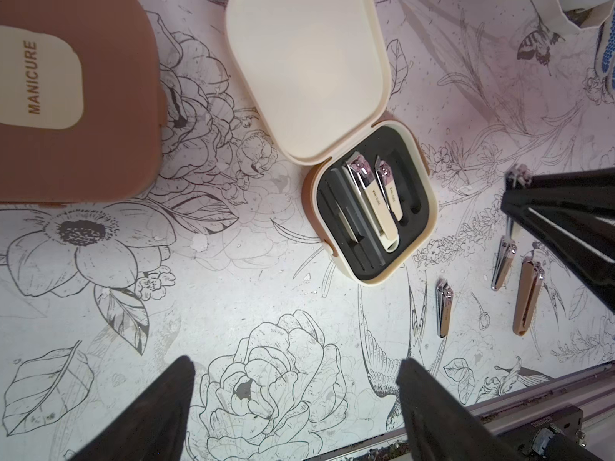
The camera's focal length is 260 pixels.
Depth check: which is nearer the camera, the closed tan case @ (49, 100) or the bare table @ (221, 319)? Tell me briefly. The nearer one is the closed tan case.
Is it the case that the point at (132, 156) lies farther from the camera than the point at (541, 147)? Yes or no? no
How far does the camera sit from the point at (198, 265)? Tell me briefly. The depth is 180 mm.
Give me the range from the camera to the point at (597, 58). Tell me briefly. The camera is 344 mm from the point at (597, 58).
